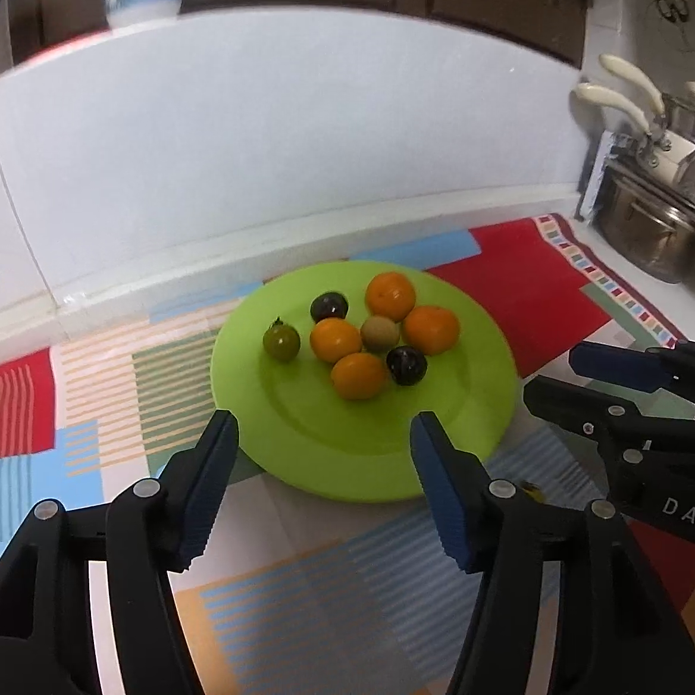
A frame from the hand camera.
Question: If the green fruit at (280, 341) drifted to the right in the image, would it gain clearance from the large orange at (389, 296)?
Answer: no

Question: Which edge should a side-to-side scan start from, left or right, if the large orange at (389, 296) is meant to come after the green fruit at (280, 341)?
Answer: left

